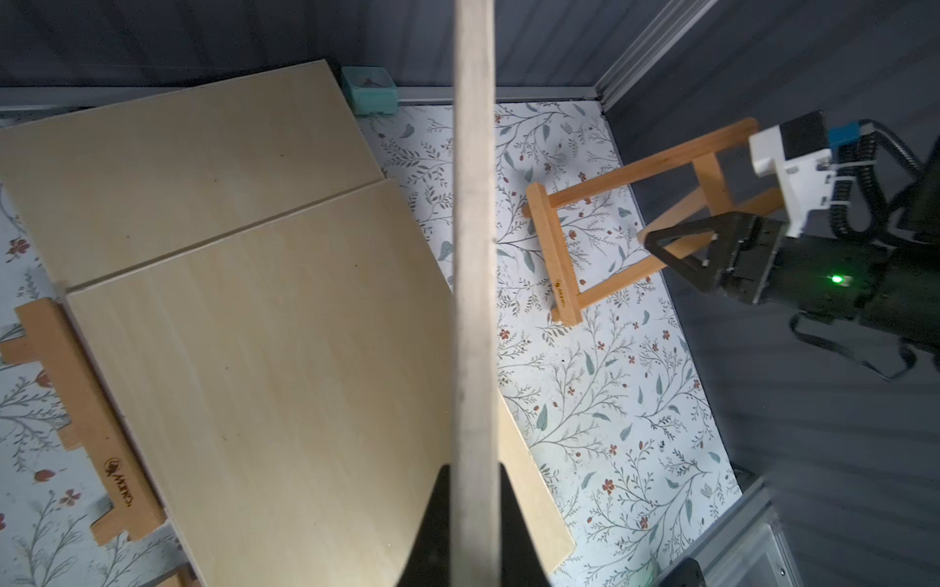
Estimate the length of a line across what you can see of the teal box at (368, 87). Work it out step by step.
Physical size ≈ 6.0 cm
Opposite edges: (368, 66), (370, 114)
Size in the image = √((370 − 368)² + (114 − 66)²) = 48 px
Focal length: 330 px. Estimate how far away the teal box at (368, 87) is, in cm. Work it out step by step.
Distance = focal length × physical size / size in the image = 330 × 6.0 / 48 = 41.2 cm
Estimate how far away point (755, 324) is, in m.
0.530
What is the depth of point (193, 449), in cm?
27.3
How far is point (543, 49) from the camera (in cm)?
51.4
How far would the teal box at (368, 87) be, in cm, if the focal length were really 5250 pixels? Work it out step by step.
Distance = focal length × physical size / size in the image = 5250 × 6.0 / 48 = 656.2 cm
